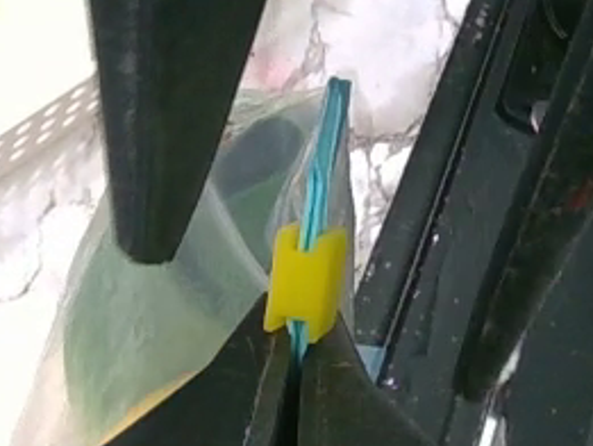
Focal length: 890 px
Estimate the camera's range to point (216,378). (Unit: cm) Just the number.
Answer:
11
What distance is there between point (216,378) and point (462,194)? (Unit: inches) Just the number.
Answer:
17
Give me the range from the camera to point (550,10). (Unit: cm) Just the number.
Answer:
58
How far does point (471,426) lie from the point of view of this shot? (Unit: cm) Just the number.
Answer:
47
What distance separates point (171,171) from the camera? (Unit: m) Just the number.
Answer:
0.12
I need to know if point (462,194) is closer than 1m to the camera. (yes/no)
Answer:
yes
